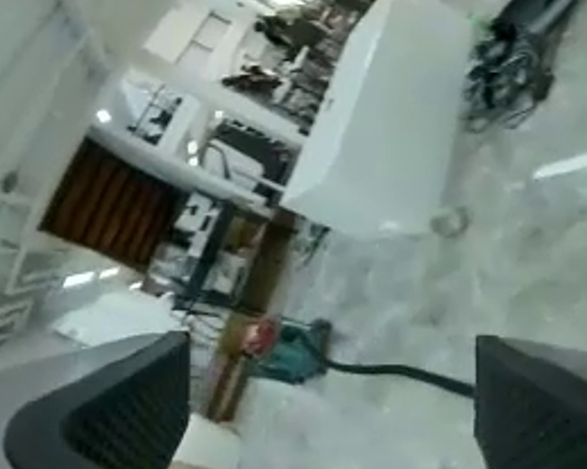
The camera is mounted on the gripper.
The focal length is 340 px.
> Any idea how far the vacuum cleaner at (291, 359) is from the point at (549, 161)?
Straight line: 1.67 m.
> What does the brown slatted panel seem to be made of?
wood
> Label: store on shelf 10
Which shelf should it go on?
shelf 10
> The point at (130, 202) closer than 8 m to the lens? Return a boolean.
True
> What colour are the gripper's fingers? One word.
black
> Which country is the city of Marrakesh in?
Morocco
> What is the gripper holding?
nothing
